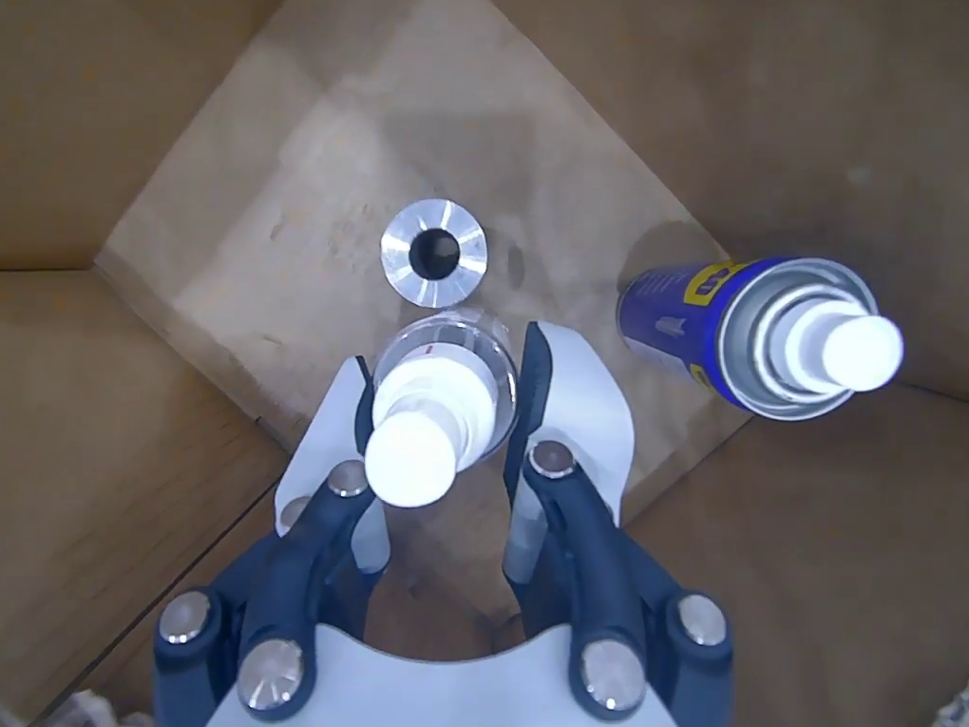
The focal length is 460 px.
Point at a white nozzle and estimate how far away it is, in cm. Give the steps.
Location: (782, 353)
Edge pixels: (836, 299), (836, 392)
Span in pixels = 392 - 299 = 93 px
Real span ≈ 2.2 cm
Depth = focal length * real span / span in pixels = 460 * 2.2 / 93 = 10.9 cm
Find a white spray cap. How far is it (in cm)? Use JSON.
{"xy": [430, 410], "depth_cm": 8.0}
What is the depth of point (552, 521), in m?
0.082
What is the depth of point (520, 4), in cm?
16.8
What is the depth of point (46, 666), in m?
0.108
